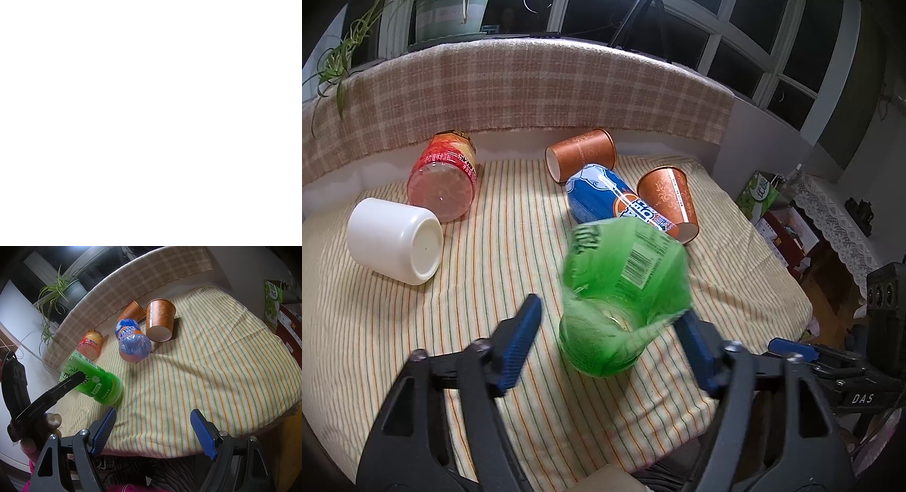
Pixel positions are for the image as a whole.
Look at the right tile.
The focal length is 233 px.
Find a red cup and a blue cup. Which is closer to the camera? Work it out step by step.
Red cup: at (585, 154), depth ≈ 29.9 cm
Blue cup: at (608, 197), depth ≈ 23.0 cm
Comparison: 23.0 < 29.9
Closer: blue cup
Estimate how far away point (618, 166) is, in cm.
38.8
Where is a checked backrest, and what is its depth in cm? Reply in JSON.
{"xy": [529, 87], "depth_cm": 25.3}
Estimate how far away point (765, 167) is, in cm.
65.6
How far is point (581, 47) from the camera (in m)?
0.235
